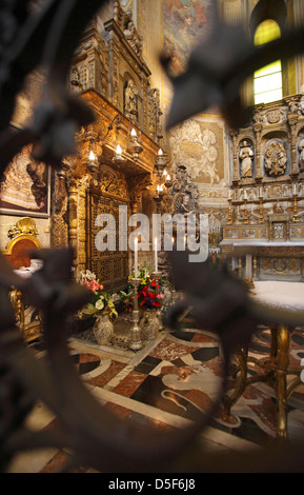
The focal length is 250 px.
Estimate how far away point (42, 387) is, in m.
1.325
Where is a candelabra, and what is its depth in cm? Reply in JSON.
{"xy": [135, 319], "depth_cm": 305.7}
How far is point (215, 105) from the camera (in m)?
1.322
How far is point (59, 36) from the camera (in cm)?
133.9
